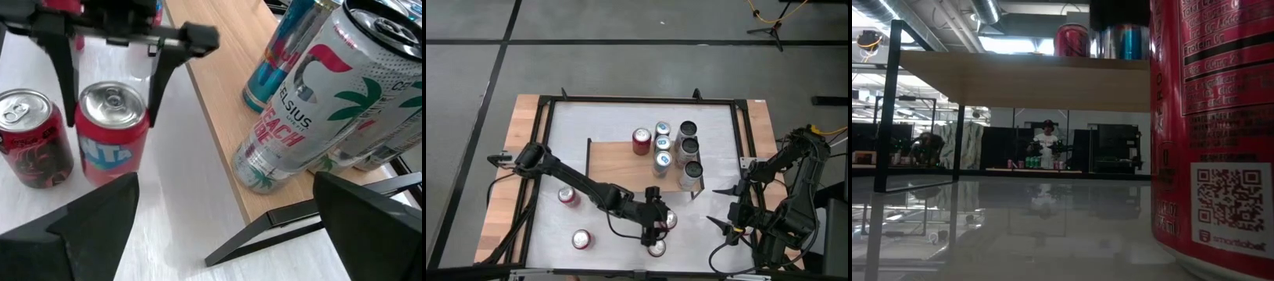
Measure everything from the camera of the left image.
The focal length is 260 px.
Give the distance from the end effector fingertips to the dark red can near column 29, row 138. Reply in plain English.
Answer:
22.2 centimetres from the fingertips.
